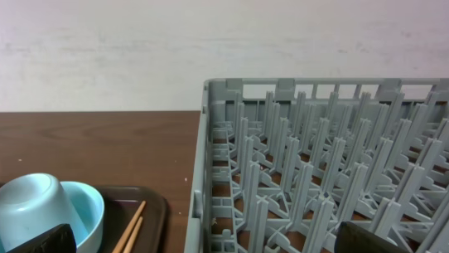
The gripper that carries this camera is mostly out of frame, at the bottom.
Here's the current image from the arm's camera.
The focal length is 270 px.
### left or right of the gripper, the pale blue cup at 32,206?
left

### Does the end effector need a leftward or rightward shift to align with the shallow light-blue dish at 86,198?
left

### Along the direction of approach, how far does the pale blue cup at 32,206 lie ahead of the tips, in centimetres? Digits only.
12.0

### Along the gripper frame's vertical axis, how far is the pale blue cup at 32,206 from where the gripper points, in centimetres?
7.4 down

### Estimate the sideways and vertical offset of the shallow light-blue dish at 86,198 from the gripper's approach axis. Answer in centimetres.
13.1 left and 11.1 down

